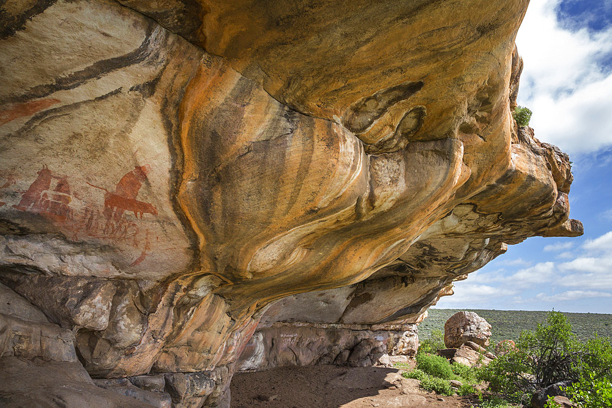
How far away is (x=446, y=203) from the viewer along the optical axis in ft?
19.6

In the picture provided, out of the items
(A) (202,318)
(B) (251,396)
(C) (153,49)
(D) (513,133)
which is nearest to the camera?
(C) (153,49)

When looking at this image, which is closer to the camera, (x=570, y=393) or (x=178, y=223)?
(x=178, y=223)

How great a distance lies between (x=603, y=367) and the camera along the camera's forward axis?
27.7ft

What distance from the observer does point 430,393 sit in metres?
9.89

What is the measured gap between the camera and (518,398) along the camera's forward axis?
27.9ft

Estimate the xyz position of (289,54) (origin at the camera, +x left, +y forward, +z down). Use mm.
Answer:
(155, 3381, -1382)

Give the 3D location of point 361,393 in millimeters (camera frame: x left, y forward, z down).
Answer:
(-1476, 9664, 4984)

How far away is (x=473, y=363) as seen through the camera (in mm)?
13828

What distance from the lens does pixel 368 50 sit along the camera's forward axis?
3357mm

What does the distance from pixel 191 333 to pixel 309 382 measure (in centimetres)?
555

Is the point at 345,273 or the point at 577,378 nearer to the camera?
the point at 345,273

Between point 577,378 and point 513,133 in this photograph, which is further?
point 577,378

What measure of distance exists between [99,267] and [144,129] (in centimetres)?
165

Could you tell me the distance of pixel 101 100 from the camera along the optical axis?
333 cm

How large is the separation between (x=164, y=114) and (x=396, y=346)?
41.1 ft

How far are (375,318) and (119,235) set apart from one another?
30.9 ft

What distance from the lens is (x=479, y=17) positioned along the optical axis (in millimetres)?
3285

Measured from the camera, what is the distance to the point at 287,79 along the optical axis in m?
3.59

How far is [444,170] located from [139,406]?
4404mm

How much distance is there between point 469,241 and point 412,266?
70.9 inches

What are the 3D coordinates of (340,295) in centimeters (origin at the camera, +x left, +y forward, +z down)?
(-99, 1052, 262)

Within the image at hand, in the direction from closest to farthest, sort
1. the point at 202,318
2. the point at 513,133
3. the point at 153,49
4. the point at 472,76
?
the point at 153,49, the point at 472,76, the point at 202,318, the point at 513,133
